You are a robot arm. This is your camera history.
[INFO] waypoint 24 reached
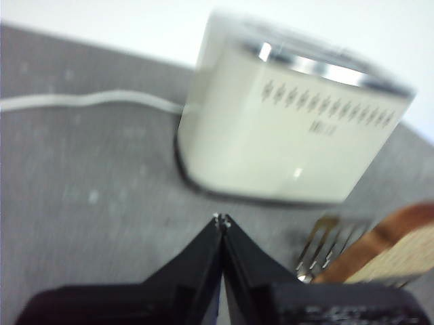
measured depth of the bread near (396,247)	0.23 m.
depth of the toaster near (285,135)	0.33 m.
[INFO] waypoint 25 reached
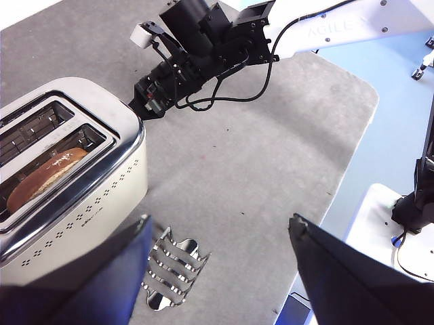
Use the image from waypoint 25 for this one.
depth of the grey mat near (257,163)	0.62 m.
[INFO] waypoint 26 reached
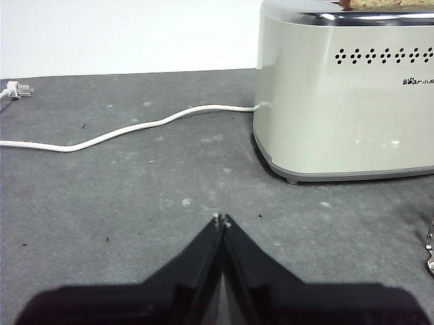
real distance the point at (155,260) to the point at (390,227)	0.22 m.
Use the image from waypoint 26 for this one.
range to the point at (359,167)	0.33 m.
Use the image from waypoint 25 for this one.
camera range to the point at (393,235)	0.57 m.
